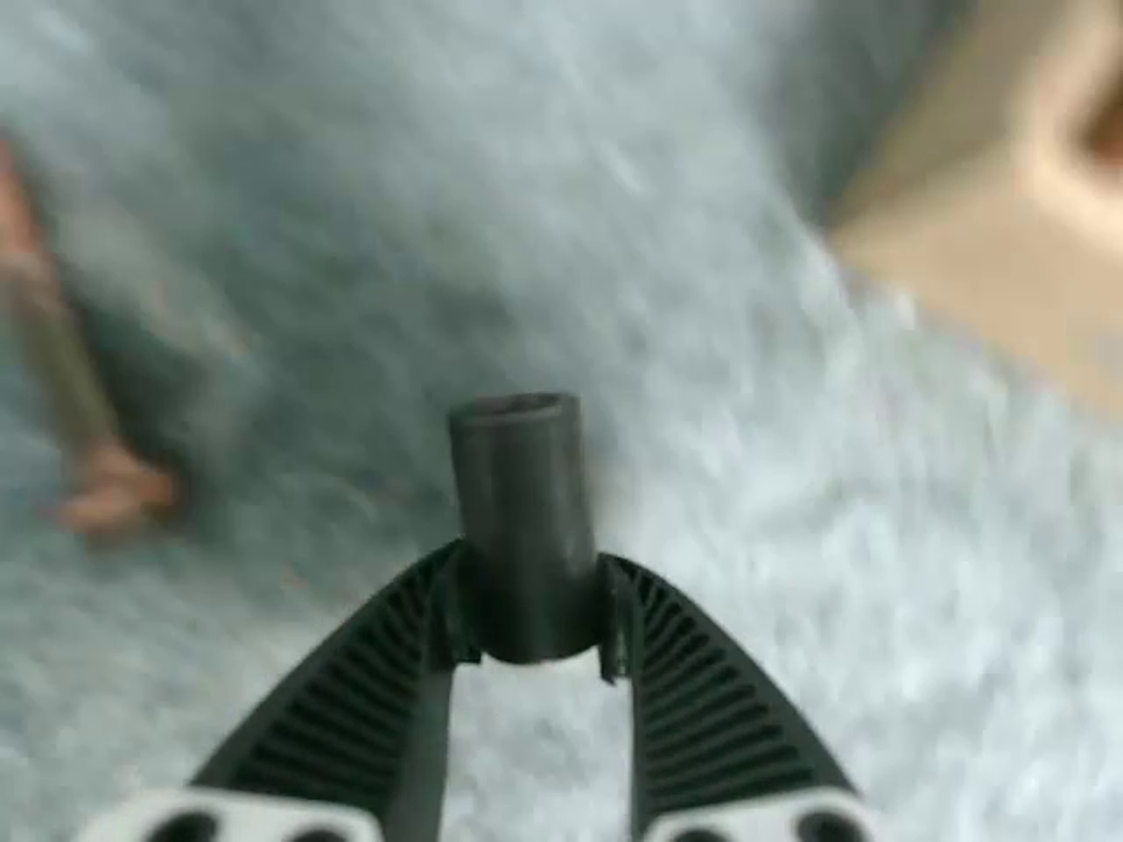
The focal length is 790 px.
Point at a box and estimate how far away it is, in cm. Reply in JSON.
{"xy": [985, 209], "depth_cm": 9.5}
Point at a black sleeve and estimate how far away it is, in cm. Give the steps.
Location: (518, 511)
Endpoints: (463, 535), (592, 520)
Apparent size = √((592 - 463)² + (535 - 520)²) = 130 px
True size ≈ 1.8 cm
Depth = focal length × true size / apparent size = 790 × 1.8 / 130 = 10.9 cm
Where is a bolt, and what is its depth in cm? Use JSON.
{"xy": [69, 413], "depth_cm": 12.6}
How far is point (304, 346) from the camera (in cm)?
13.1
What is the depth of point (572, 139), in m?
0.135
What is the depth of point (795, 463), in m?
0.136
